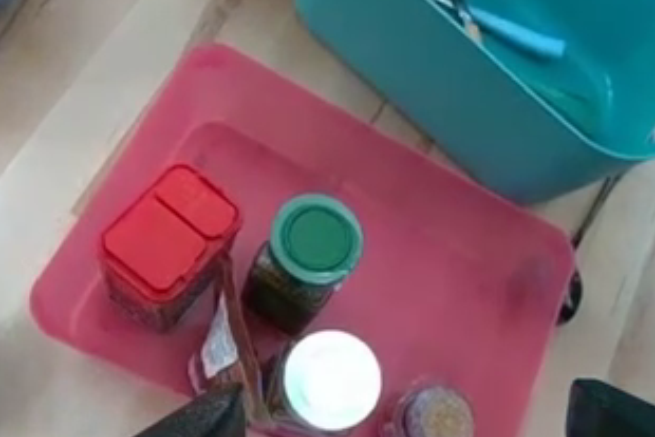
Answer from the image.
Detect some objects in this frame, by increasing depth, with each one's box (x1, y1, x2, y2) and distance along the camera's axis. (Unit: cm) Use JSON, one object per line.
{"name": "small glass spice jar", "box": [243, 194, 363, 336], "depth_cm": 31.8}
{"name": "red spice container", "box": [99, 165, 243, 331], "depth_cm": 32.7}

